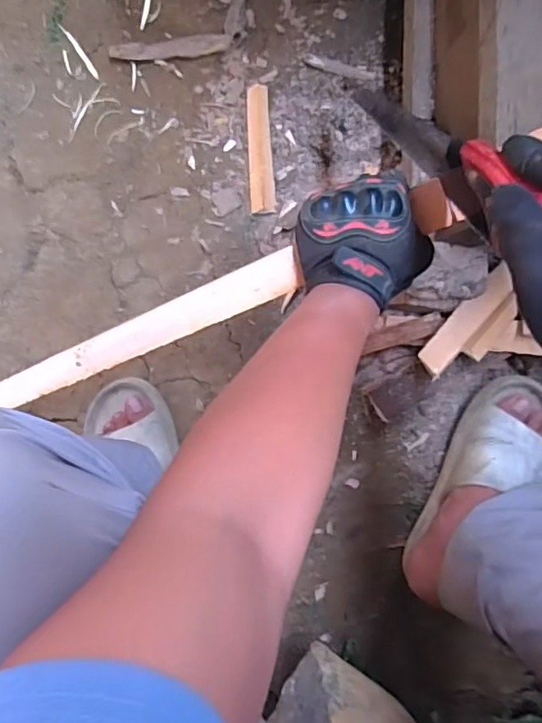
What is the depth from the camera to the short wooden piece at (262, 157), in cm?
75.4
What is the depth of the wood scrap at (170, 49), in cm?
76.7
